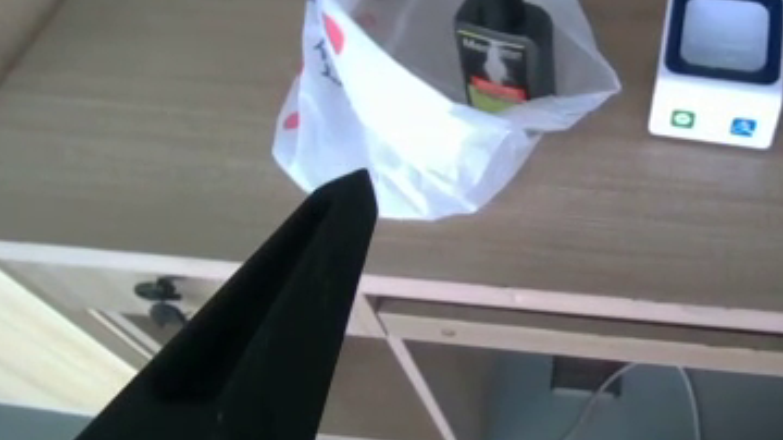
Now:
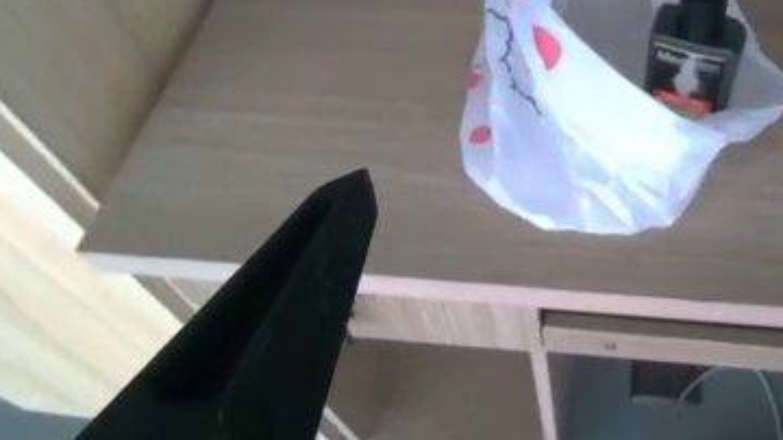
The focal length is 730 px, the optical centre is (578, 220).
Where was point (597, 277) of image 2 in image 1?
[400, 262]
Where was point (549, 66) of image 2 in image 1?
[337, 52]
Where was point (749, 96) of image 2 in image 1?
[577, 85]
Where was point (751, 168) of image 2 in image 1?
[573, 156]
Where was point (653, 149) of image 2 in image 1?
[437, 135]
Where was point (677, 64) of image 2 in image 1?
[482, 51]
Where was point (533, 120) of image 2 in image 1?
[343, 107]
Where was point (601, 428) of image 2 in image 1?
[517, 420]
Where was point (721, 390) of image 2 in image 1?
[639, 385]
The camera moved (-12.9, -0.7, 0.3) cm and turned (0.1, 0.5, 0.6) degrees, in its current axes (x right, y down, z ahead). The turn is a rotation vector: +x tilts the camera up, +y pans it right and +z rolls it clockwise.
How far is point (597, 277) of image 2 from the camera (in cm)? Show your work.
Match in image 1: (400, 262)
Lens distortion: small
Without the rotation = (400, 262) rotated by (-0.1, -0.5, -0.6) degrees = (394, 265)
Parallax in x = 394 - 597 = -203 px
Pixels from centre = 394 - 578 = -184 px
Depth = (focal length · move right - pixels from centre · move ahead) / parallax = (730 · (-12.9) - (-184) · 0.3) / (-203) = (-9417 - (-55.2)) / (-203) = -9361.8 / (-203) = 46.1 cm
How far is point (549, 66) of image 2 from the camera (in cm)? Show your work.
Match in image 1: (337, 52)
Lens distortion: small
Without the rotation = (337, 52) rotated by (-0.1, -0.5, -0.6) degrees = (328, 55)
Parallax in x = 328 - 549 = -221 px
Pixels from centre = 328 - 578 = -250 px
Depth = (focal length · move right - pixels from centre · move ahead) / parallax = (730 · (-12.9) - (-250) · 0.3) / (-221) = (-9417 - (-75)) / (-221) = -9342 / (-221) = 42.3 cm
